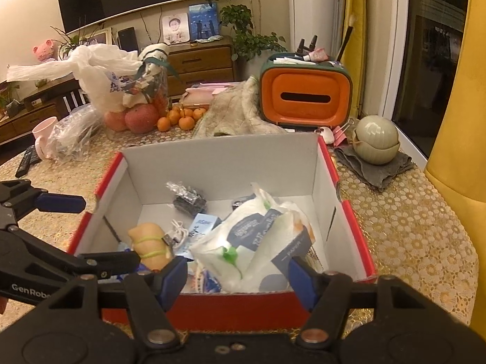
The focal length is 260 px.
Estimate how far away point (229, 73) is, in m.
1.501
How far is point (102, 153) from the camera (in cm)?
54.7
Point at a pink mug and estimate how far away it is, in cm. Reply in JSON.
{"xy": [42, 131], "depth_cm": 50.9}
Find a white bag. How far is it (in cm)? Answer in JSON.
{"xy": [247, 252], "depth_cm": 20.0}
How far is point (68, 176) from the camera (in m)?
0.496
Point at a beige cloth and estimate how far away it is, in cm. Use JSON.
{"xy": [234, 113], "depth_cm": 54.7}
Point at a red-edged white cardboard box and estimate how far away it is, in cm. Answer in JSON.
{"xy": [294, 168], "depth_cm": 35.3}
